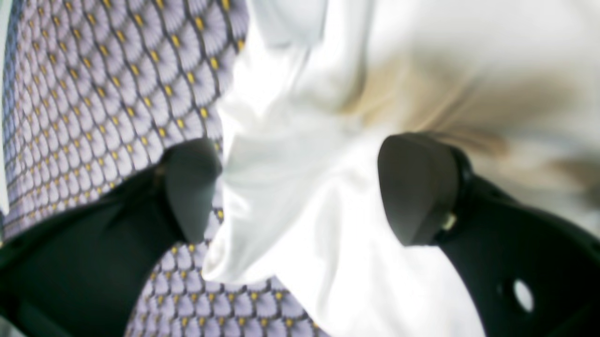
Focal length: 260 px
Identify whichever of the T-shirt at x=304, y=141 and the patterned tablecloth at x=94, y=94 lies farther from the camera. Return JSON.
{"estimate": "patterned tablecloth"}

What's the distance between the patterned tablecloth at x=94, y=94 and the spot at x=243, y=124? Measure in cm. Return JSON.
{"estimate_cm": 19.8}

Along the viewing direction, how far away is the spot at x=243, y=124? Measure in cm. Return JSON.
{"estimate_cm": 18.7}

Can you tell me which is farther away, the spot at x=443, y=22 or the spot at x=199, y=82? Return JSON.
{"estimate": "spot at x=199, y=82"}

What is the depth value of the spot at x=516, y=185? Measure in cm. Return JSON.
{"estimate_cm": 12.6}

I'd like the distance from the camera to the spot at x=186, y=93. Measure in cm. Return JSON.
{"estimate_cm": 21.2}

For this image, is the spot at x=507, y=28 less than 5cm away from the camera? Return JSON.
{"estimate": false}

